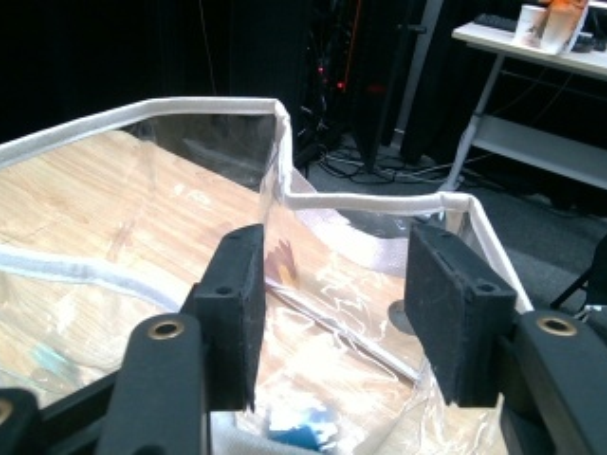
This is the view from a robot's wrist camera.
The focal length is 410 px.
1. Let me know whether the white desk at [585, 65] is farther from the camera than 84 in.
no
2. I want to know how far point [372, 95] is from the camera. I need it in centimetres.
173.9 cm
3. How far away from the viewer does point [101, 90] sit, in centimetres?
138.3 cm
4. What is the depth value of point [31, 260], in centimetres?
14.5 cm
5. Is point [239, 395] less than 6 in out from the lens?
yes
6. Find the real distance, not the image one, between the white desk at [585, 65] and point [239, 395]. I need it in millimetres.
1479 mm
